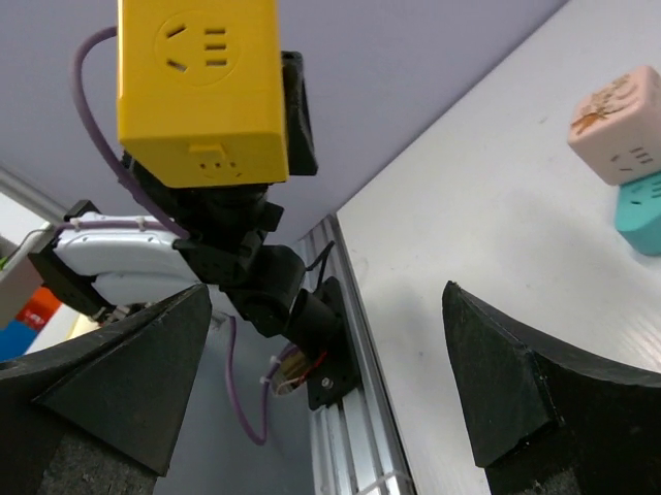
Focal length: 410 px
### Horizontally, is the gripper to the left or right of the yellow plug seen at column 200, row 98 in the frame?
Right.

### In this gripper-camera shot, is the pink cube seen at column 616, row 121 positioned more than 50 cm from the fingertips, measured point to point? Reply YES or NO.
NO.

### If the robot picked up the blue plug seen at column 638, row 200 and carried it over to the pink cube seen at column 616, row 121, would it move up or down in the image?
Up.

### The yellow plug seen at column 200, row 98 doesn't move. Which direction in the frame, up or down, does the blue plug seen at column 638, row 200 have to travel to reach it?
Up.

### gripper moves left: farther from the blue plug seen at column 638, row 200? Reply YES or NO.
YES.

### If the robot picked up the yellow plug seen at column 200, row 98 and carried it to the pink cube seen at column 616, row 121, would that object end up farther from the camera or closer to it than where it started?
Farther.

